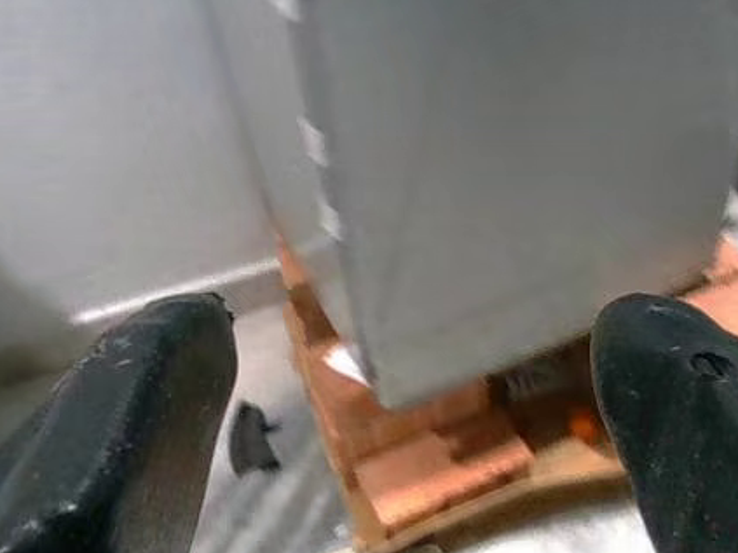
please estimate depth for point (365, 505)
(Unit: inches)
About 34.2 inches.
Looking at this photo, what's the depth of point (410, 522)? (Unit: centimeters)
About 83.1 centimeters.
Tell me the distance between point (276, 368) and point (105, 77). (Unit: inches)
About 19.2 inches.
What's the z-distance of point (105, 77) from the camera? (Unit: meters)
About 0.952 meters.
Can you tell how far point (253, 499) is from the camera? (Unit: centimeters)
About 94.7 centimeters.
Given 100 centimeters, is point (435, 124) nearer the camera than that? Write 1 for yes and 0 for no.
1
